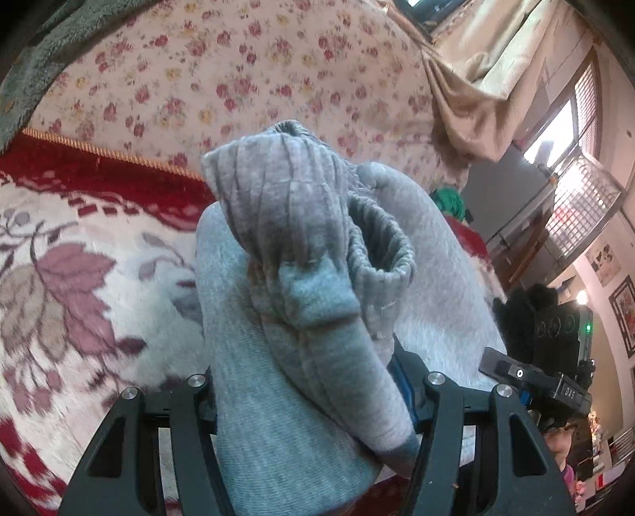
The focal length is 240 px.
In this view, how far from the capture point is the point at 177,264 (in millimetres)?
228

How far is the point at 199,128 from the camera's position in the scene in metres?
0.304

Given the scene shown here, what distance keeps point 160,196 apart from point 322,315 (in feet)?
1.136

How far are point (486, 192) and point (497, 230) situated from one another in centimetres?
17.6

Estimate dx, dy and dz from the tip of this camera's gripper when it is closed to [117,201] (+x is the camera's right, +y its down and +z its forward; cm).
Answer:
(-26.2, -12.1, 10.5)

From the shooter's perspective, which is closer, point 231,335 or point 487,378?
point 231,335

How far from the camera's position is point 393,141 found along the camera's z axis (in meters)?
0.522

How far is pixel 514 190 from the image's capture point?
2.514ft

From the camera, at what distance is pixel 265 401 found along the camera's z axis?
63 millimetres

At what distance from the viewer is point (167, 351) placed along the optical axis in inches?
6.39

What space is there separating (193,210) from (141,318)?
19.6cm

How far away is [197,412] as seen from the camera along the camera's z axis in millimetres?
61

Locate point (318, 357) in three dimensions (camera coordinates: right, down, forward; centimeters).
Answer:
(0.1, 2.2, 5.8)

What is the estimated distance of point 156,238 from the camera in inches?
9.31

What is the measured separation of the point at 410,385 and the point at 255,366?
0.053m

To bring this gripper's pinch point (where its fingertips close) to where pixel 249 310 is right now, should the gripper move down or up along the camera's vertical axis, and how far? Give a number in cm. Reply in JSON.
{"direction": "up", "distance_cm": 2.0}

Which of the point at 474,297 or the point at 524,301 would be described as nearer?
the point at 474,297

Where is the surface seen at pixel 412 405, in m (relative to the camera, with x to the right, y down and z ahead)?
(0.032, 0.046, 0.066)

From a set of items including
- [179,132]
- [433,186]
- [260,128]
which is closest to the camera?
[179,132]

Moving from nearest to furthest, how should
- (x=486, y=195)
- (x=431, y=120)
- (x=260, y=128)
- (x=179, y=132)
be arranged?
(x=179, y=132), (x=260, y=128), (x=431, y=120), (x=486, y=195)

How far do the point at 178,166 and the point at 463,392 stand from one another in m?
0.414

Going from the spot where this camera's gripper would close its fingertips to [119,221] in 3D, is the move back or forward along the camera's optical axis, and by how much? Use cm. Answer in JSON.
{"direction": "forward", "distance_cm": 8.4}

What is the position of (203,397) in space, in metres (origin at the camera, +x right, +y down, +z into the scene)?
(-0.039, 0.046, 0.070)

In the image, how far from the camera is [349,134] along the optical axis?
1.512 ft

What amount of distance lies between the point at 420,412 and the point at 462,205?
30.28 inches

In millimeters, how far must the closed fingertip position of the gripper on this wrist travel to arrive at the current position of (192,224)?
246

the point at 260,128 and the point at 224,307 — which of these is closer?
the point at 224,307
